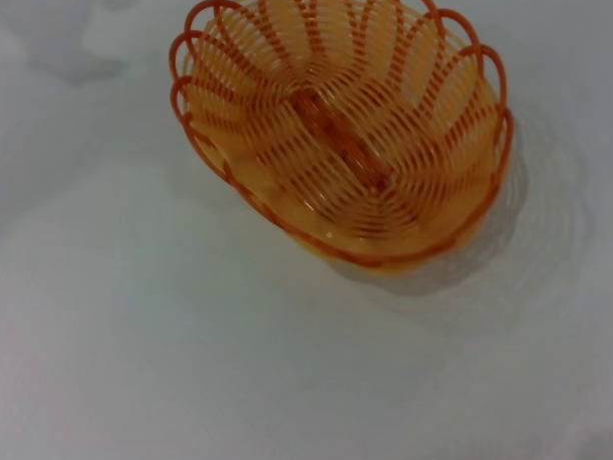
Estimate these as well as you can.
Q1. Could you estimate how far the basket at (x=344, y=131) is from the camera?
A: 13.4 centimeters
B: 20.4 centimeters
C: 30.9 centimeters
A1. C

Q2. Where along the depth axis is pixel (x=516, y=355), counting from the camera?
A: 26.7 centimeters
B: 47.4 centimeters
A2. A

Q3. What's the distance from my viewpoint to pixel (x=488, y=286)?
A: 28.4 centimeters
B: 6.9 centimeters
C: 14.0 centimeters
A3. A

Q4. Work out how far pixel (x=408, y=53) is from the camera's viewpoint.
A: 30.7 centimeters
B: 18.4 centimeters
C: 51.2 centimeters
A4. A

Q5. So how far away from us is pixel (x=6, y=318) in this picture?
A: 31.9 centimeters
B: 3.6 centimeters
C: 7.4 centimeters
D: 15.4 centimeters
A5. A

Q6. I need the actual distance from the basket at (x=344, y=131) to pixel (x=488, y=286), not the on-screen one.
A: 16.0 centimeters
B: 4.3 centimeters
C: 6.7 centimeters
D: 10.4 centimeters
A6. D

